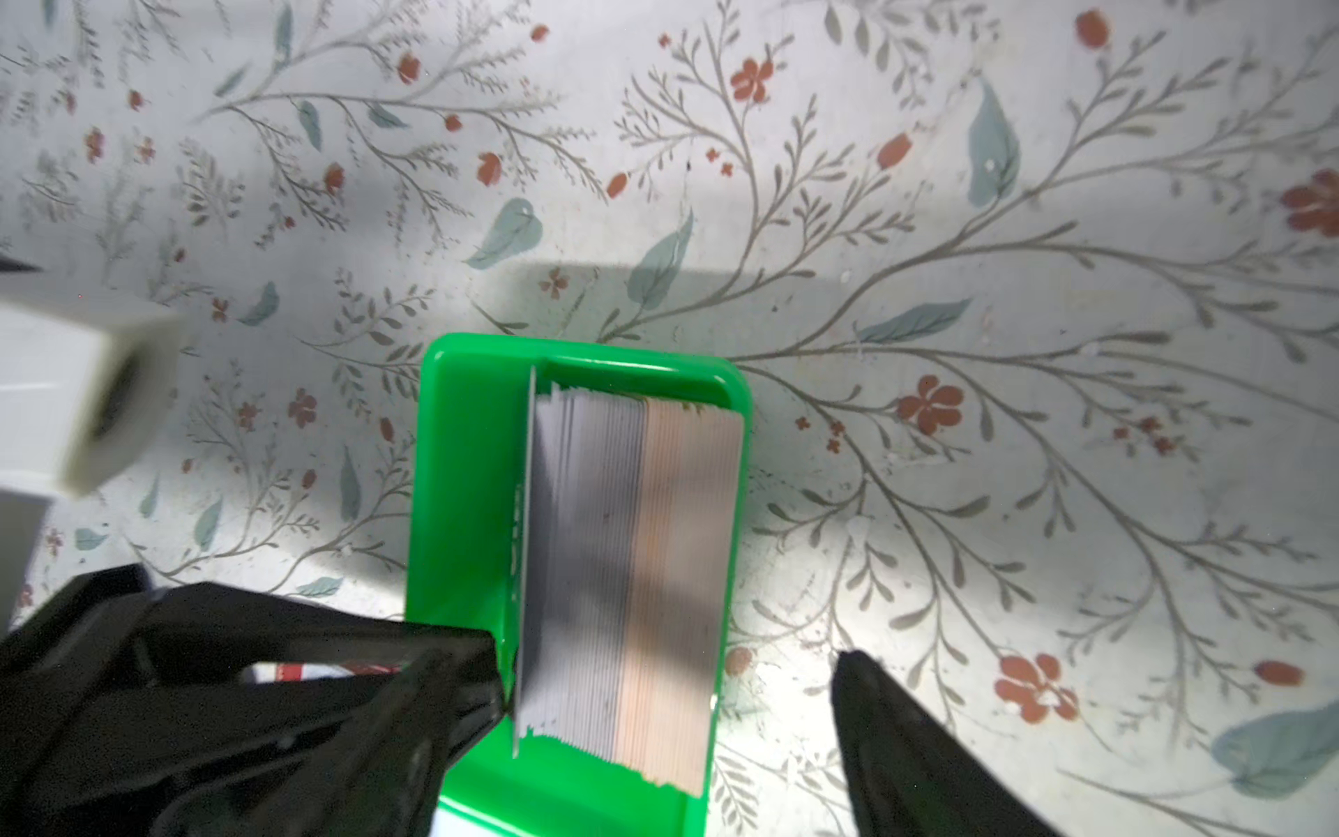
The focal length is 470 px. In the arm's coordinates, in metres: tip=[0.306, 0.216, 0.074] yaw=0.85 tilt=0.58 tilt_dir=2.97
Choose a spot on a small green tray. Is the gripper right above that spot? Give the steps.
Small green tray: pixel (555, 792)
Where the gripper would land: (665, 638)
Error right in the image ~ -0.039 m
Error up in the image ~ -0.056 m
Image right, in the arm's axes = (cos(yaw), sin(yaw)) = (cos(0.85), sin(0.85)) = (0.660, 0.751)
Image up, in the arm's axes = (-sin(yaw), cos(yaw)) = (-0.751, 0.660)
Move = error right * image right + error up * image up = -0.039 * (0.660, 0.751) + (-0.056) * (-0.751, 0.660) = (0.016, -0.066) m
New position = tip + move = (0.306, 0.216) + (0.016, -0.066) = (0.322, 0.150) m
Length of the move = sqrt(0.016**2 + (-0.066)**2) = 0.068 m
Lined up (within 0.02 m)? 0.068 >= 0.02, so no
